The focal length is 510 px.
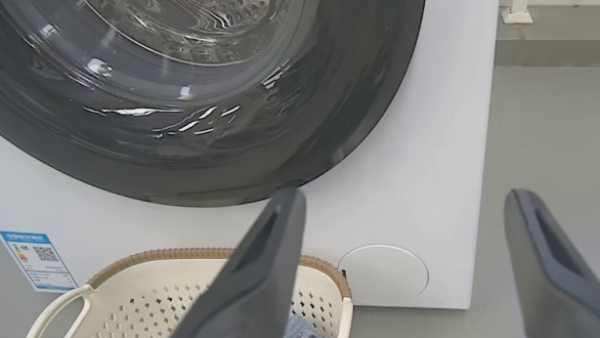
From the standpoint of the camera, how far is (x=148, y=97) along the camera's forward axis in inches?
20.15

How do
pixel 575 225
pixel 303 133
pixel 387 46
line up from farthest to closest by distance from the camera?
pixel 575 225 > pixel 303 133 > pixel 387 46

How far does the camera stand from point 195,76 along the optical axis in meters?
0.51

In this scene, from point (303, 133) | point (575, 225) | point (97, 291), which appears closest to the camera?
point (303, 133)

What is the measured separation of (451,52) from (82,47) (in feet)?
1.15

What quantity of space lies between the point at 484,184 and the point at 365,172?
377mm

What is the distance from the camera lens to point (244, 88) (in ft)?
1.57

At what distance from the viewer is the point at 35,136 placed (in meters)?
0.52

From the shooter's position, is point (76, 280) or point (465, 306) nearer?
point (465, 306)

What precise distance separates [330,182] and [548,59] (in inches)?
33.23

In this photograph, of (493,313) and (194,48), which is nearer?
(194,48)

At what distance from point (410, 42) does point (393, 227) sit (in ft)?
0.78

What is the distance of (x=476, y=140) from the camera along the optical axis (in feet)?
1.47

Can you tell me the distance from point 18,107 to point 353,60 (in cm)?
31.7

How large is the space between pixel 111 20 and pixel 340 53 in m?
0.24

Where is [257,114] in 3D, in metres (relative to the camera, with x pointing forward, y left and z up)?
(0.455, 0.036, 0.049)

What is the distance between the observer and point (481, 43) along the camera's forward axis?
0.39 m

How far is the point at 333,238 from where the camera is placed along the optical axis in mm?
564

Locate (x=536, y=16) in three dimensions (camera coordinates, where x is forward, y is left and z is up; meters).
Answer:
(1.184, -0.593, 0.383)

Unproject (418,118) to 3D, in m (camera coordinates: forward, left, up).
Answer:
(0.450, -0.107, 0.046)

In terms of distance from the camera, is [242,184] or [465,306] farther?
[465,306]

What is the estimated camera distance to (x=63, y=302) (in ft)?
1.77

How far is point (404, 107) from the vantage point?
0.45 metres
